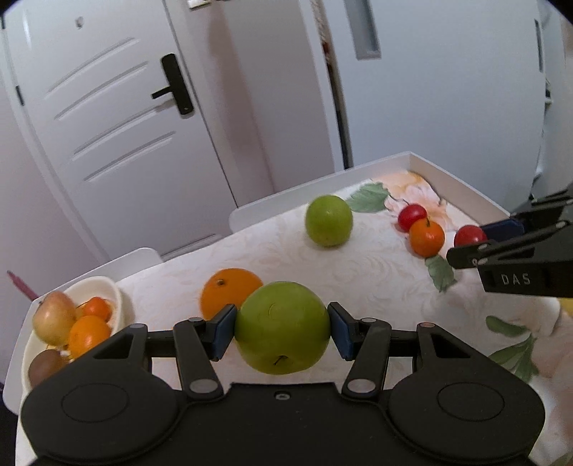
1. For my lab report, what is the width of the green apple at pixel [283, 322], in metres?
I'd put it at 0.048 m.
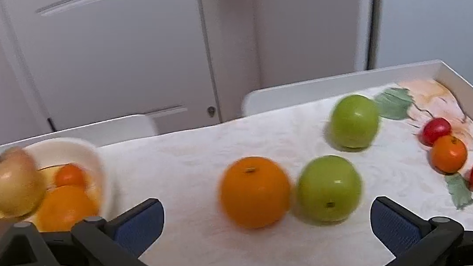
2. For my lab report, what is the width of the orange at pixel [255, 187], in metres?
I'd put it at 0.057 m.
